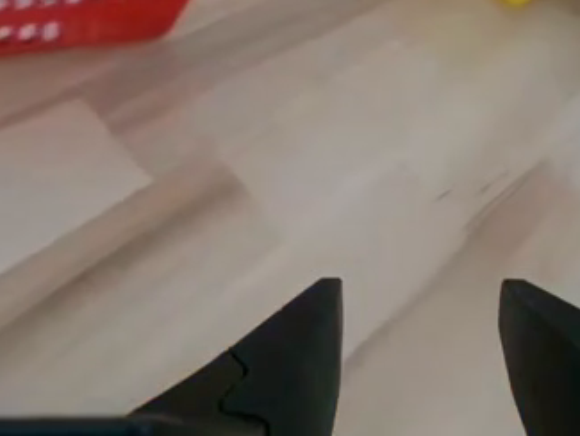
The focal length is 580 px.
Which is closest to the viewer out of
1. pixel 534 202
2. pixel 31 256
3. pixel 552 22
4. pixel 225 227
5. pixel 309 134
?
pixel 31 256

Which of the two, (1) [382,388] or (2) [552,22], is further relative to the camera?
(2) [552,22]

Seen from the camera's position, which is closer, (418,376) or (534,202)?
(418,376)

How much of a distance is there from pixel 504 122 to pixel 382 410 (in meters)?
0.155

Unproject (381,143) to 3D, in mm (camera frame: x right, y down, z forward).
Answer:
(40, -32, 248)

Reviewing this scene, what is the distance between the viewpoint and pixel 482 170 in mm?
259

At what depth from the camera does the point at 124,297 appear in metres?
0.195

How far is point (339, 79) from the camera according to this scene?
0.255 meters

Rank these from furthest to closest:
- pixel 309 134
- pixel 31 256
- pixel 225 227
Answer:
1. pixel 309 134
2. pixel 225 227
3. pixel 31 256

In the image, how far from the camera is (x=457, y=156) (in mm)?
258

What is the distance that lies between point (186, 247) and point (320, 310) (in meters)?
0.122

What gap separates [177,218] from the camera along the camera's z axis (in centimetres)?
21.0

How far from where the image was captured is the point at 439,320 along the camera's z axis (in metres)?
0.223

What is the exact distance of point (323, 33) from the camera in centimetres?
26.2

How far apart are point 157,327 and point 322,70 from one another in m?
0.129

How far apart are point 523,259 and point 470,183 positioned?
4.2 cm

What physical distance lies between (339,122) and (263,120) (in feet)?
0.110

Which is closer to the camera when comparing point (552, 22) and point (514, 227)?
point (514, 227)

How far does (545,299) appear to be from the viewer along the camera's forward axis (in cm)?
8.9

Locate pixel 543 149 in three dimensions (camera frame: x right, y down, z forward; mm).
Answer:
(128, -35, 276)

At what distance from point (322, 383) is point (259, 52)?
0.617 feet

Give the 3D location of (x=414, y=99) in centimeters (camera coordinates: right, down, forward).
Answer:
(5.9, -5.5, 26.3)

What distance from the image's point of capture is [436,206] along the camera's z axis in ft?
0.800
